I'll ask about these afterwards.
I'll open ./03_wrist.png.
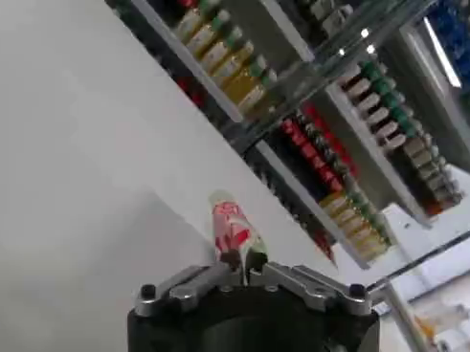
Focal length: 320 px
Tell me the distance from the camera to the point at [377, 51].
Approximately 1.5 m
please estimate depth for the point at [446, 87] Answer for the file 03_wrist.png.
Approximately 1.3 m
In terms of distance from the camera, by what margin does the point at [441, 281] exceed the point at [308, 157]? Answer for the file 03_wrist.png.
Approximately 1.0 m
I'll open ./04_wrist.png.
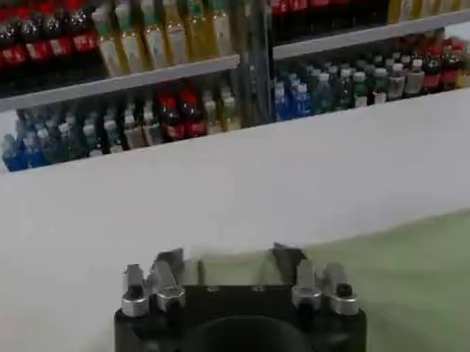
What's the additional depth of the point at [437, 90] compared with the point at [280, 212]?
Approximately 1.0 m
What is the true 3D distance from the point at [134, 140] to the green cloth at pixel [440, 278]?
Approximately 1.0 m
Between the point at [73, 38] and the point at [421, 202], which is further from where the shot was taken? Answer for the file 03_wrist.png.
The point at [421, 202]
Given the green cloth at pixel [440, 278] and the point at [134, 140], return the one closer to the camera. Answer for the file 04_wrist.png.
The green cloth at pixel [440, 278]
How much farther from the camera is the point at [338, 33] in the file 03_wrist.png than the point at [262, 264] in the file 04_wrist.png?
1.0 m
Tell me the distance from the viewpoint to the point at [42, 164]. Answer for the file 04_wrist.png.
Approximately 1.1 m
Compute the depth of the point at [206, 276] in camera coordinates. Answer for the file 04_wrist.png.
Approximately 0.2 m
